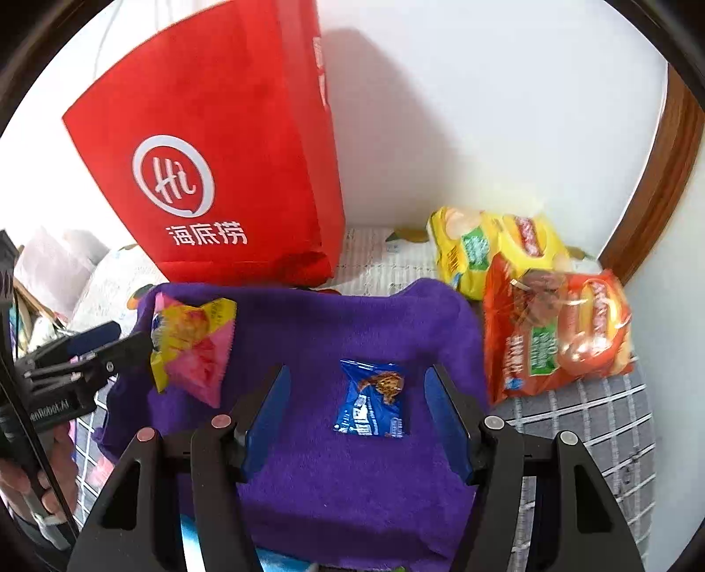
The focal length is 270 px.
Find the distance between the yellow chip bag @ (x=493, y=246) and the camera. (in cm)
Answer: Somewhere near 23.3cm.
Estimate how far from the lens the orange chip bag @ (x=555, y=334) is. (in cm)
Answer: Around 17.8cm.
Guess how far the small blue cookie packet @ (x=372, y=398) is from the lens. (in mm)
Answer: About 195mm from the camera.
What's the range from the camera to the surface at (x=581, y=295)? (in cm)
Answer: About 17.7cm.
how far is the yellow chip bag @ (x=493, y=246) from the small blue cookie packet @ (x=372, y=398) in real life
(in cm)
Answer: Straight line: 17.7cm.
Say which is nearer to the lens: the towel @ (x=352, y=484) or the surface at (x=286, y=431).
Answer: The towel @ (x=352, y=484) is nearer the lens.
